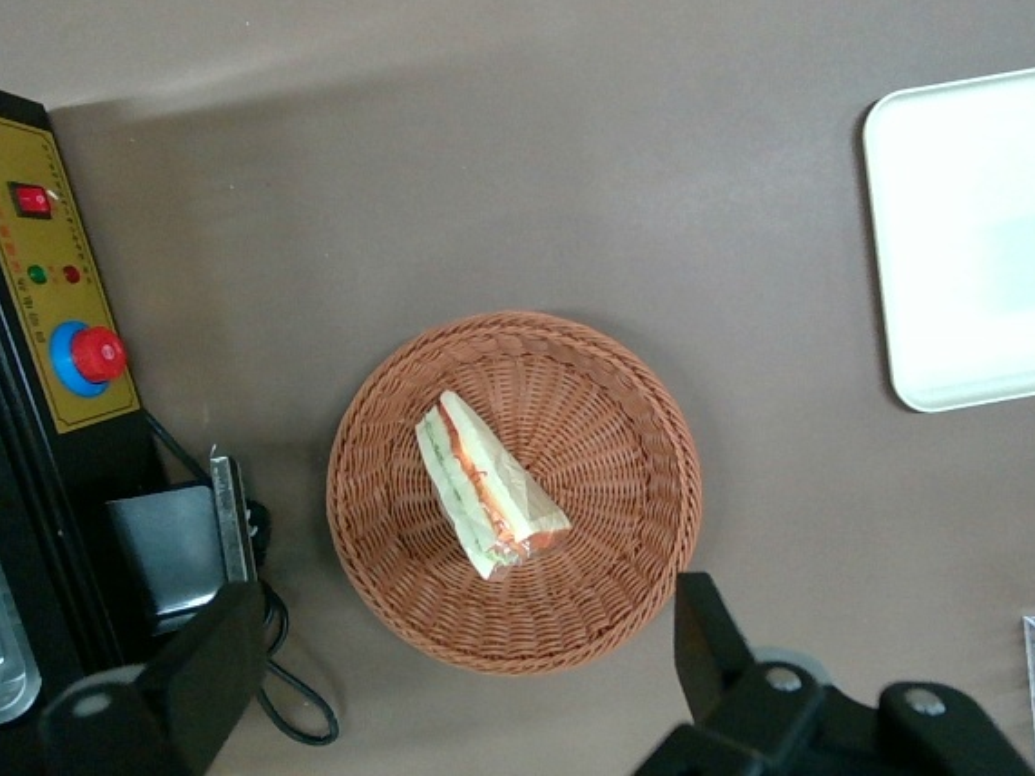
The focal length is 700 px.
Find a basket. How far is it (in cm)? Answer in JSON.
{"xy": [608, 577], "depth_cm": 59.4}
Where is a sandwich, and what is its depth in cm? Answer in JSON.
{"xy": [488, 490], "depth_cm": 50.1}
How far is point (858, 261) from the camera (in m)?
0.583
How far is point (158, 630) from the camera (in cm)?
53.9
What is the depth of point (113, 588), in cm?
50.1
